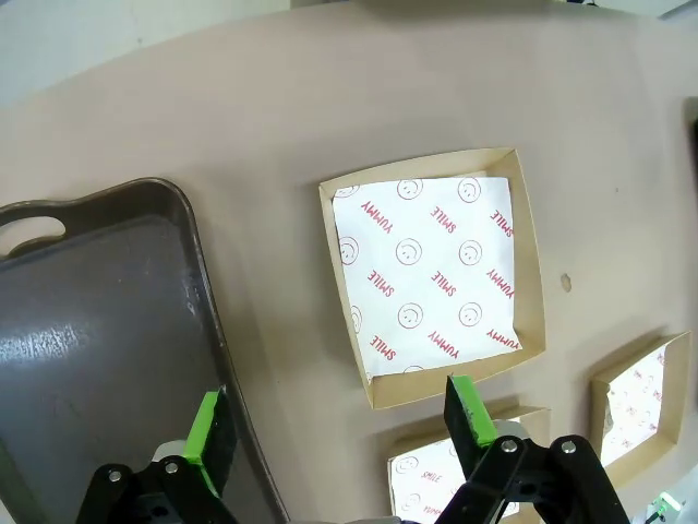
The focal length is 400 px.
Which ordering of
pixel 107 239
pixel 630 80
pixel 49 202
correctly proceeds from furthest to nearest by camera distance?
pixel 630 80 > pixel 107 239 > pixel 49 202

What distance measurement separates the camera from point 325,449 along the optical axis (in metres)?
0.27

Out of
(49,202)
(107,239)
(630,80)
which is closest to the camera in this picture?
(49,202)

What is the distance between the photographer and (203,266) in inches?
8.69

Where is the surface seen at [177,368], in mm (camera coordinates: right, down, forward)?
(-117, 69, 247)

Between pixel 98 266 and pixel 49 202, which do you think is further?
pixel 98 266

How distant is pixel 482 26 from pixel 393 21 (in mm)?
73

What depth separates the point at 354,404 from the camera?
269 millimetres

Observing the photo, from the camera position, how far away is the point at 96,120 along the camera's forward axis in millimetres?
227

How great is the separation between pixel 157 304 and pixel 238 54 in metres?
0.18

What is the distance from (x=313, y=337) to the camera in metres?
0.26

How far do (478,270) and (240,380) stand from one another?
183mm

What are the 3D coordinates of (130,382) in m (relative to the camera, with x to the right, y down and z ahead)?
(-0.155, 0.082, 0.243)

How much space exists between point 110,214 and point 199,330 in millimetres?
97

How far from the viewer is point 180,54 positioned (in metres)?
0.23

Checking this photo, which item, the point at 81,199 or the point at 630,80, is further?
the point at 630,80

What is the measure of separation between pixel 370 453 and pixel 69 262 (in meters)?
0.26

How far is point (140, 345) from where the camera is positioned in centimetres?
24.3

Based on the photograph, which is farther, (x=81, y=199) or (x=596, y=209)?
(x=596, y=209)

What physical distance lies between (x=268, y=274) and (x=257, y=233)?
2.8 centimetres

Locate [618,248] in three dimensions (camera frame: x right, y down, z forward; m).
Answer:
(0.235, -0.017, 0.287)

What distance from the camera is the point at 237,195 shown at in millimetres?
246

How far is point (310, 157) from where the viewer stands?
24.9 centimetres
